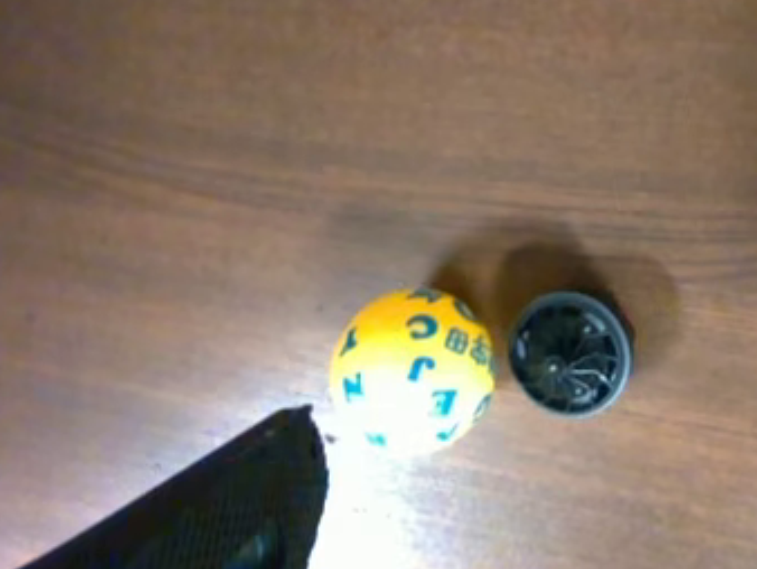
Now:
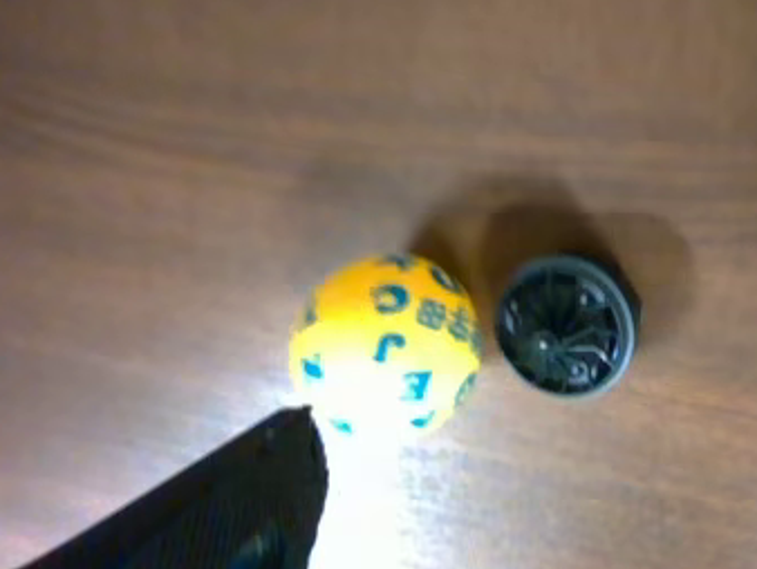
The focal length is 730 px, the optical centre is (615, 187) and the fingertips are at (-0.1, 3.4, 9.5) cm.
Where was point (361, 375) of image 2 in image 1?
[396, 392]
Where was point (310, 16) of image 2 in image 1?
[344, 81]
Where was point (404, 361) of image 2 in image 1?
[433, 381]
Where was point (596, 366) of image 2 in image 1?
[597, 387]
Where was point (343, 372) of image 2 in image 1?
[380, 390]
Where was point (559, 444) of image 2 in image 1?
[560, 459]
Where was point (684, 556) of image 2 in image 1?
[669, 561]
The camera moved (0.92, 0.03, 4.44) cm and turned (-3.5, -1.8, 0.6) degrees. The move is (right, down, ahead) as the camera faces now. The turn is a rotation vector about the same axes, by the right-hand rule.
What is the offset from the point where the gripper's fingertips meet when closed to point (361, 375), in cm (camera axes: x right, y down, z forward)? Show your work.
Match in image 1: (396, 392)
Lens distortion: small
Without the rotation = (396, 392) rotated by (3.5, 1.8, -0.6) degrees = (426, 345)
Shift in x = 426 − 361 = 65 px
Pixels from centre = 426 − 615 = -189 px
Depth = (focal length × move right − pixels from centre × move ahead) / shift = (730 × 0.92 − (-189) × 4.44) / 65 = (671.6 − (-839.16)) / 65 = 1510.76 / 65 = 23.2 cm
Right of the camera = (x − centre x) × depth / focal length = (361 − 615) × 23.2 / 730 = -8.1 cm
Down from the camera = (y − centre y) × depth / focal length = (375 − 187) × 23.2 / 730 = 6.0 cm
Offset = (right, down, depth) − fingertips = (-8.1, 6.0, 23.2) − (-0.1, 3.4, 9.5) = (-8.0, 2.6, 13.7) cm
Between the fingers? no
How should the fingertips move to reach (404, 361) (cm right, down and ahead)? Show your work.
Match in image 1: (433, 381)
Lens distortion: small
Without the rotation = (433, 381) rotated by (3.5, 1.8, -0.6) degrees = (461, 334)
Shift in x = 461 − 404 = 57 px
Pixels from centre = 461 − 615 = -154 px
Depth = (focal length × move right − pixels from centre × move ahead) / shift = (730 × 0.92 − (-154) × 4.44) / 57 = (671.6 − (-683.76)) / 57 = 1355.36 / 57 = 23.8 cm
Right of the camera = (x − centre x) × depth / focal length = (404 − 615) × 23.8 / 730 = -6.9 cm
Down from the camera = (y − centre y) × depth / focal length = (361 − 187) × 23.8 / 730 = 5.7 cm
Offset = (right, down, depth) − fingertips = (-6.9, 5.7, 23.8) − (-0.1, 3.4, 9.5) = (-6.8, 2.3, 14.3) cm
Between the fingers? no
